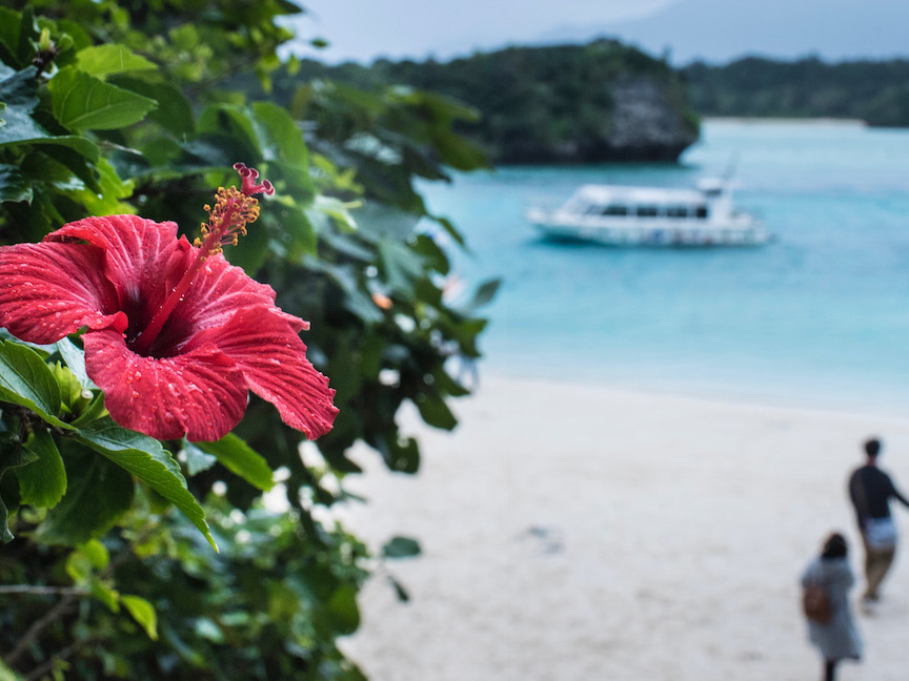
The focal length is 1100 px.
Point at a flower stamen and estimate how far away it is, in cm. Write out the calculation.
Position in the image: (213, 240)
Opposite edges: (137, 351), (260, 172)
Size in pixels = sqrt((260 - 137)^2 + (351 - 172)^2) = 217 px
True size ≈ 7.3 cm
Distance from the camera = focal length * true size / size in pixels = 1100 * 7.3 / 217 = 37.0 cm
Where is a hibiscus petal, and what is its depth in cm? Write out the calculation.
Position in the image: (166, 389)
Opposite edges: (86, 366), (244, 411)
Size in pixels = sqrt((244 - 86)^2 + (411 - 366)^2) = 164 px
True size ≈ 4.5 cm
Distance from the camera = focal length * true size / size in pixels = 1100 * 4.5 / 164 = 30.2 cm
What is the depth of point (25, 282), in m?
0.32
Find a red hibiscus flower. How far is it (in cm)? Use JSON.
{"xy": [163, 318], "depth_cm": 34.2}
